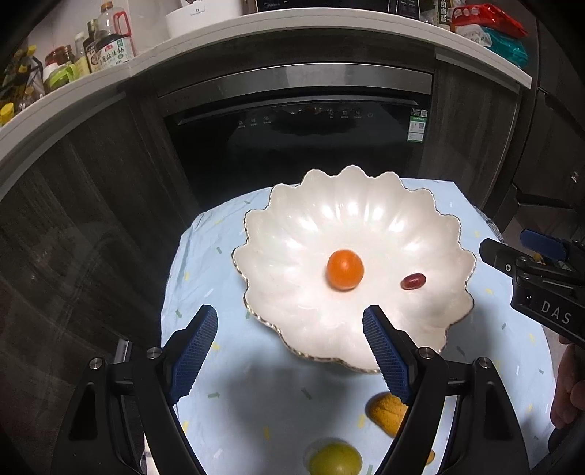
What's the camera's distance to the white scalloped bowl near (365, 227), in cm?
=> 32.3 centimetres.
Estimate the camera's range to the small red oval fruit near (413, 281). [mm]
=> 244 millimetres.
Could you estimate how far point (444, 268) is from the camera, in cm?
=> 23.7 centimetres.
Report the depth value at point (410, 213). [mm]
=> 296 millimetres.
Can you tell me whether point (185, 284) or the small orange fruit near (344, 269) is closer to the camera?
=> The small orange fruit near (344, 269).
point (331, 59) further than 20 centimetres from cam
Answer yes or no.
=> Yes.
